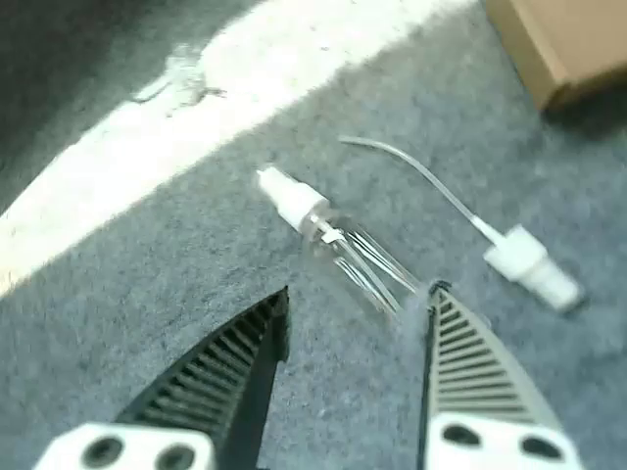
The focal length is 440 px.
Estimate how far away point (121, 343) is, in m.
0.305
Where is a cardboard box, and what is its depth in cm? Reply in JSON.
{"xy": [543, 38], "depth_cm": 17.4}
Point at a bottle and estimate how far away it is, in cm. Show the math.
Pixel: (375, 279)
Edge pixels: (320, 260), (355, 223)
Size in the image = √((355 − 320)² + (260 − 223)²) = 51 px
True size ≈ 2.9 cm
Distance = focal length × true size / size in the image = 440 × 2.9 / 51 = 25.0 cm
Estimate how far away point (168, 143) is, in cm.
29.0
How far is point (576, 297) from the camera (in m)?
0.204
